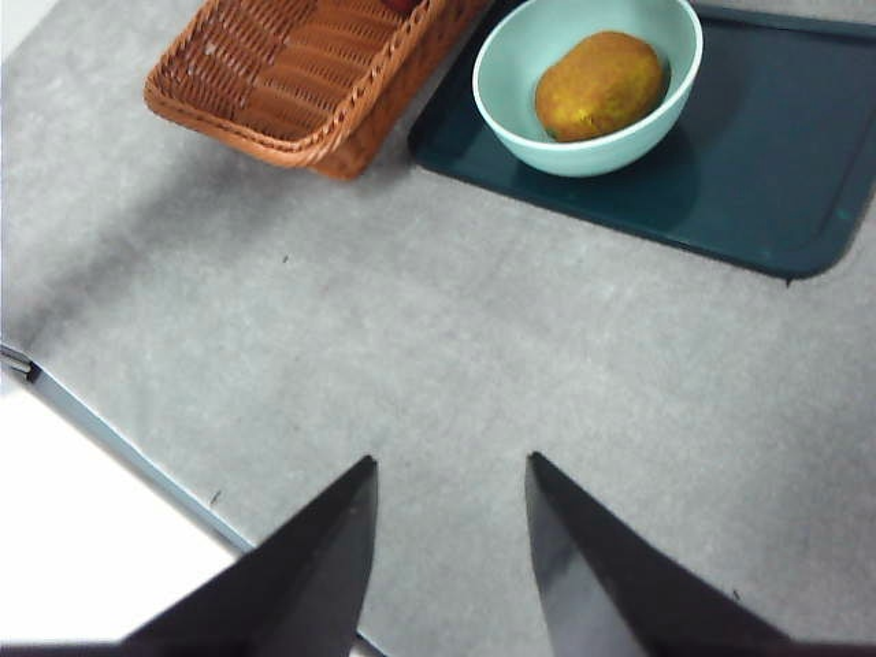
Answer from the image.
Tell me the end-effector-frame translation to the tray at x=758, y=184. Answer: right 0.164 meters / up 0.024 meters / forward 0.231 meters
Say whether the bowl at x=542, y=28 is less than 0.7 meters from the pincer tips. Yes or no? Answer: yes
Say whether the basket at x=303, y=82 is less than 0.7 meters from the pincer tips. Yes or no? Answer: yes
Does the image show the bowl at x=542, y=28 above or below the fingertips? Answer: above
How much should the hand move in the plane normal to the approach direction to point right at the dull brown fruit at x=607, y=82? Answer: right 0.085 meters / up 0.074 meters
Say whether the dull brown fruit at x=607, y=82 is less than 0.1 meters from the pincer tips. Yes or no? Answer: no
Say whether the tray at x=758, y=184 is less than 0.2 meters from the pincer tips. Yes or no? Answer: no
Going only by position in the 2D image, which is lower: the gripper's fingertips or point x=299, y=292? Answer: the gripper's fingertips
